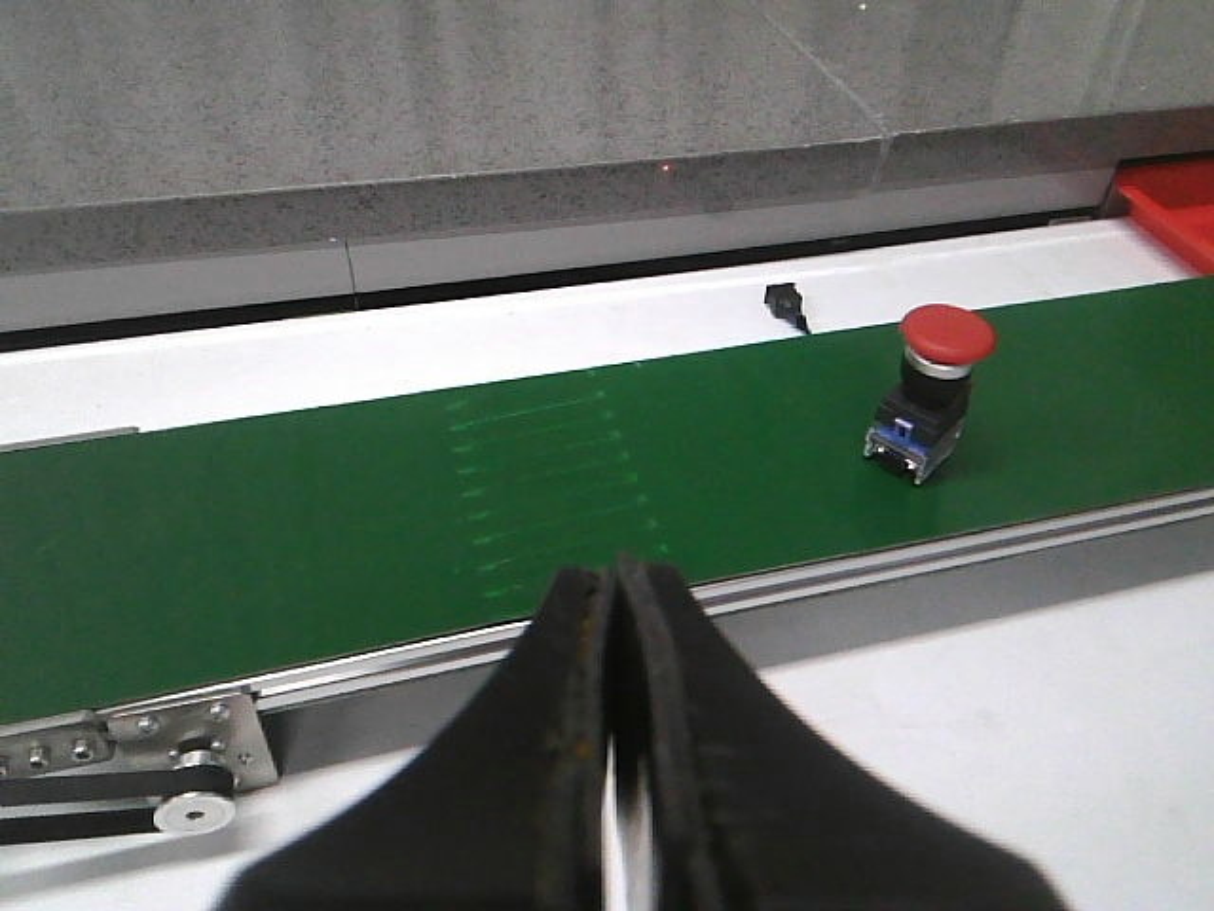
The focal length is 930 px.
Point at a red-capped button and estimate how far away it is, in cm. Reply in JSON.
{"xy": [945, 333], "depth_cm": 38.7}
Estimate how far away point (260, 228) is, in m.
0.579
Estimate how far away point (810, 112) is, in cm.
66.6
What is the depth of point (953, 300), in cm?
66.7
